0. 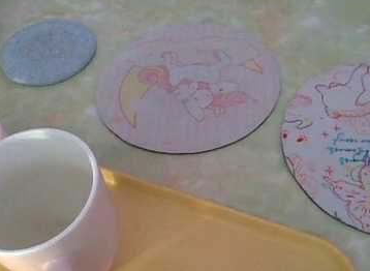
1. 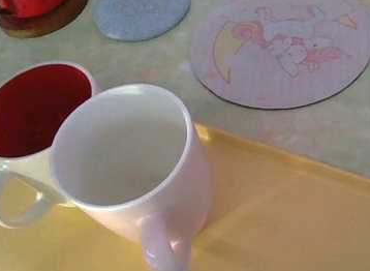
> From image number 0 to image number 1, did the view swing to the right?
no
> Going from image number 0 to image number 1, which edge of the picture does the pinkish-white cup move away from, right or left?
left
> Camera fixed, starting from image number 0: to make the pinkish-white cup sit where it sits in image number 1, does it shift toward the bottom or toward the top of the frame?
toward the top
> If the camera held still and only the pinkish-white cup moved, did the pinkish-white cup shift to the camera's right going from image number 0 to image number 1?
yes
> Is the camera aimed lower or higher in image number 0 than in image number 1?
higher
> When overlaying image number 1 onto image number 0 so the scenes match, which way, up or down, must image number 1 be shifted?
down
